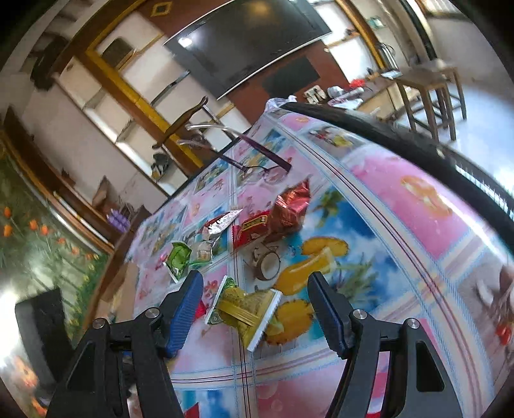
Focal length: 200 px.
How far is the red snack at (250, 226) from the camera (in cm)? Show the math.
Real size ≈ 2.6 cm
Endpoints: (247, 219), (256, 238)
Size in pixels = √((256 - 247)² + (238 - 219)²) = 21 px
Depth = focal length · real size / size in pixels = 200 · 2.6 / 21 = 24.8 cm
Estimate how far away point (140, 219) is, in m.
1.607
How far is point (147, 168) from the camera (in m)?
1.453
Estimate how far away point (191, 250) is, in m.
0.296
